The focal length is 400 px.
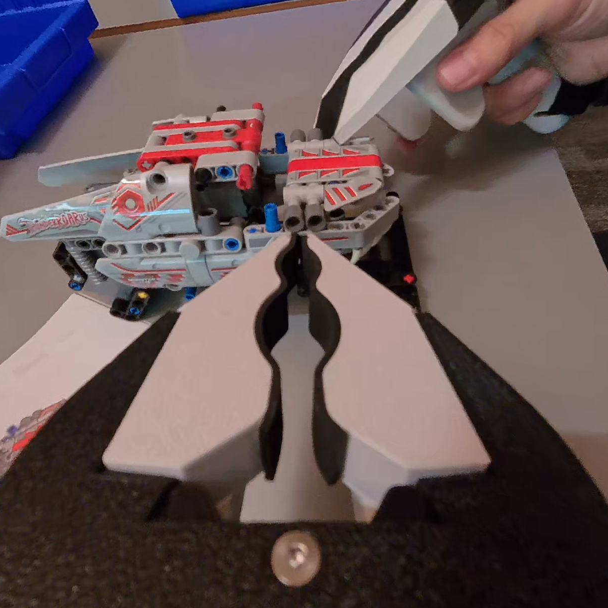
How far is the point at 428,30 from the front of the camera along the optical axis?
0.154 m

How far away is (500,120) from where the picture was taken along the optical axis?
0.716 feet

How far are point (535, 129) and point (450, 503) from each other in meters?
0.267

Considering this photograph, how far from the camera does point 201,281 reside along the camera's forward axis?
173 millimetres

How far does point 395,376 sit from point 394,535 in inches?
1.25

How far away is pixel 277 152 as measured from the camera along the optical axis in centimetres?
17.4

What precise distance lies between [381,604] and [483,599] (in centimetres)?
1.2

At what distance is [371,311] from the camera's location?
0.098m

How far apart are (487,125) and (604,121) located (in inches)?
56.71

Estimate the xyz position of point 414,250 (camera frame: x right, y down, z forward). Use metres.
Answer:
(0.061, -0.031, 0.222)

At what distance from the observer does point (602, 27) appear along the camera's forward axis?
0.182 meters

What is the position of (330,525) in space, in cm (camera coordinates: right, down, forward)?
(0.4, 2.9, 5.5)

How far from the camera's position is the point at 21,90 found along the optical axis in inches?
13.06

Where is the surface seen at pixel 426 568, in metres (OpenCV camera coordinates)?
(0.015, 0.032, 0.051)

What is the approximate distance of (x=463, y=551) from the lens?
0.174 feet

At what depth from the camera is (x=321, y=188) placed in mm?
156
